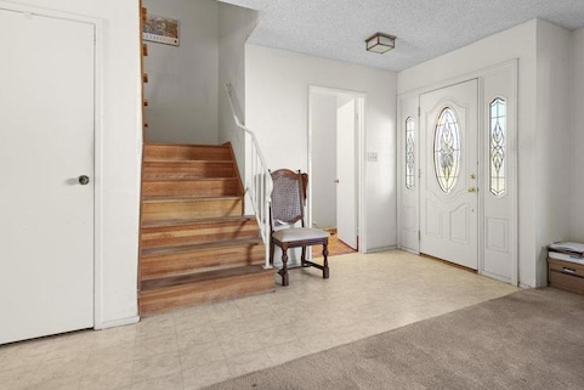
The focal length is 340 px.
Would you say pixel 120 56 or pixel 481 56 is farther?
pixel 481 56

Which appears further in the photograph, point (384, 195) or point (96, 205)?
point (384, 195)

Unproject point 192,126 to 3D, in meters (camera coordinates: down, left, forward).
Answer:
(-1.10, 1.56, 5.48)

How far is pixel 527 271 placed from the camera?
3.19 meters

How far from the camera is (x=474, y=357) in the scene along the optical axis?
2033 mm

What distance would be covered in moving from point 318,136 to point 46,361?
5.34 metres

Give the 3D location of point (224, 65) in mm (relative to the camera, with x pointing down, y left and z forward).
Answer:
(-1991, 1019, 5146)

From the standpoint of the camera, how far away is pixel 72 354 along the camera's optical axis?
2.30 m

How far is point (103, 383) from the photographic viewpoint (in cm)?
198

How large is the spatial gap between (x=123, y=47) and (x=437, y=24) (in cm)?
283

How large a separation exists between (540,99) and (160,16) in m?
5.23

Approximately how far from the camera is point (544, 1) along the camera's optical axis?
263 cm

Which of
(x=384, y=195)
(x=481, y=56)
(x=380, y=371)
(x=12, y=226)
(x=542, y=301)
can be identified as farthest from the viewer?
(x=384, y=195)

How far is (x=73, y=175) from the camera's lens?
2487 mm

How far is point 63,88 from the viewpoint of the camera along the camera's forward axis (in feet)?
7.94

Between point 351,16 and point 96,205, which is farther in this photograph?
point 351,16

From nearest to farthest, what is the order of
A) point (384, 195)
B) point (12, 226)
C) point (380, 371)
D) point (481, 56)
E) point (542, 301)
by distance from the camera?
point (380, 371) → point (12, 226) → point (542, 301) → point (481, 56) → point (384, 195)

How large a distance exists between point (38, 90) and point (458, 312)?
3439 millimetres

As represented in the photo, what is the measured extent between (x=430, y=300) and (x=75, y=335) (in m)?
2.72

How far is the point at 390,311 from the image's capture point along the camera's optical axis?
2764mm

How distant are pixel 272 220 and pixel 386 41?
233 centimetres

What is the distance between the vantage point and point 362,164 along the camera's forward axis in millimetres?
4624

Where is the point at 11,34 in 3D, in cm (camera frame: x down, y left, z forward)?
(-105, 180, 228)
